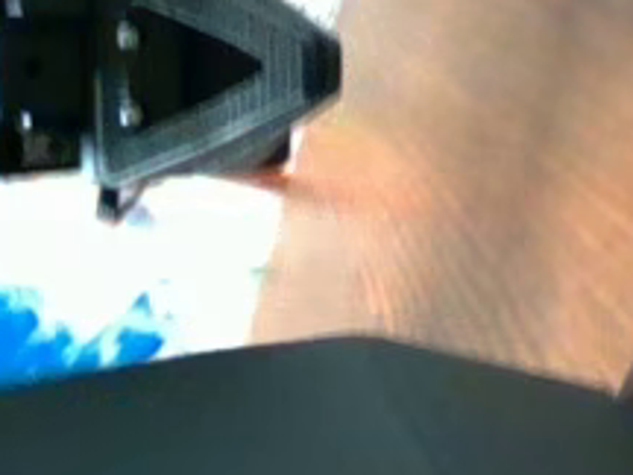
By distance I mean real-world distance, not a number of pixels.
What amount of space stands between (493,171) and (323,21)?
595 mm

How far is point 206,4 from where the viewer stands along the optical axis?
24.8 cm

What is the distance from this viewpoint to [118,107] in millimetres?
270

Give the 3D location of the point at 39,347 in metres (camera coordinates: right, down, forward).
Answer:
(-0.309, 0.123, 1.063)

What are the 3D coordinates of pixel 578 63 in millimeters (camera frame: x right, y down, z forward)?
(98, -65, 355)

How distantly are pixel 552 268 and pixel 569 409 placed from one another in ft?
0.272

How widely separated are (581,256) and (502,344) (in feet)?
0.203

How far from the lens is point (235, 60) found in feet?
0.797

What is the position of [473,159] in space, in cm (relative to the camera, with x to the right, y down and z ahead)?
(7.3, -3.6, 44.5)

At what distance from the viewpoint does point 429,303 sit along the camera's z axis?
18.36 inches

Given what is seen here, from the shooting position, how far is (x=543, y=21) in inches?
15.56

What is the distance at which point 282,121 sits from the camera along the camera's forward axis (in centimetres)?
23.0

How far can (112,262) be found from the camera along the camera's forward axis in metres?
1.039

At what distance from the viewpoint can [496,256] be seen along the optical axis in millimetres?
394

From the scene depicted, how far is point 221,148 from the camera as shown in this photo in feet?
0.804
